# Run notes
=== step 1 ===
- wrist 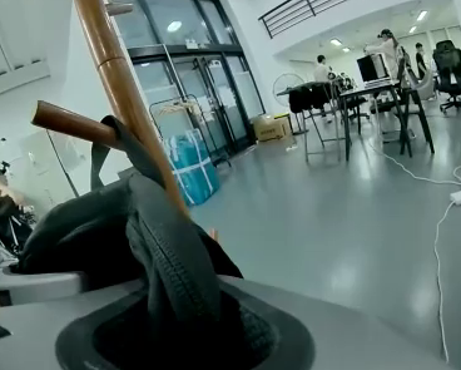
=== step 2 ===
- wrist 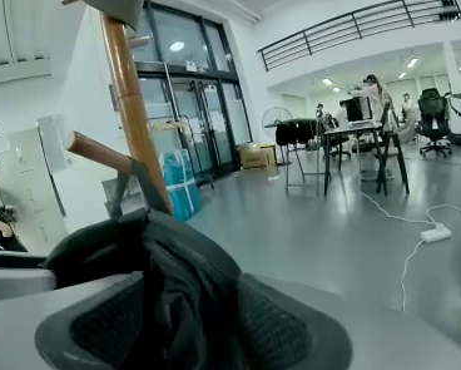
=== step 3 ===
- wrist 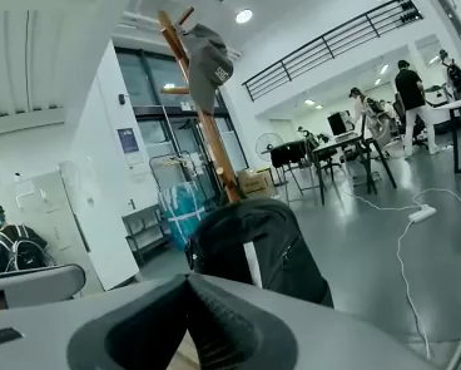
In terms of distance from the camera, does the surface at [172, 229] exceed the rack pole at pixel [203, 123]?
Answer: Yes.
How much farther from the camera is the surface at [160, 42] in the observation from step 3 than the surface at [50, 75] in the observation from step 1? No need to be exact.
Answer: 2.3 metres.
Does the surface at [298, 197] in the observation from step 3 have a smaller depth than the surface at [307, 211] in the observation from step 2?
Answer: No.
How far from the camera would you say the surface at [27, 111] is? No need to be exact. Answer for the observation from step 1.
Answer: 1.4 metres.
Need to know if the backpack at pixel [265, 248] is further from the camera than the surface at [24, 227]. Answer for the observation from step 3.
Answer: No.
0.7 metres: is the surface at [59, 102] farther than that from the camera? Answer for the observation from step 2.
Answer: Yes.
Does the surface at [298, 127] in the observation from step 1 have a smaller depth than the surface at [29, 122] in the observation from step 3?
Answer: No.
